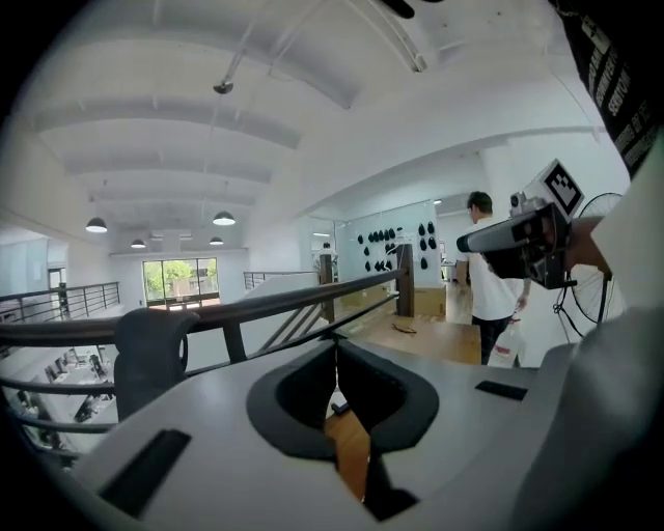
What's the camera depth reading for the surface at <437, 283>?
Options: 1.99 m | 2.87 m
2.87 m
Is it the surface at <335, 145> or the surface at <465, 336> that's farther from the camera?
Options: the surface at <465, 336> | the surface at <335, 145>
the surface at <335, 145>
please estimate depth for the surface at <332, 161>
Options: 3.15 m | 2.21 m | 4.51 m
2.21 m
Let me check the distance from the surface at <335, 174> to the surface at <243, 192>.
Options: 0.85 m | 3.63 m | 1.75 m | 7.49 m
3.63 m
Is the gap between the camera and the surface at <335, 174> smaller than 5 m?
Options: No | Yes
Yes
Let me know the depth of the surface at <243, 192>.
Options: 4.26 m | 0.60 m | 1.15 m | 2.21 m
4.26 m
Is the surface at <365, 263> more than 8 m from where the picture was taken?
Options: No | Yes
No
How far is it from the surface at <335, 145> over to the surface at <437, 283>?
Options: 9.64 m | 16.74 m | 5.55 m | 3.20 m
3.20 m
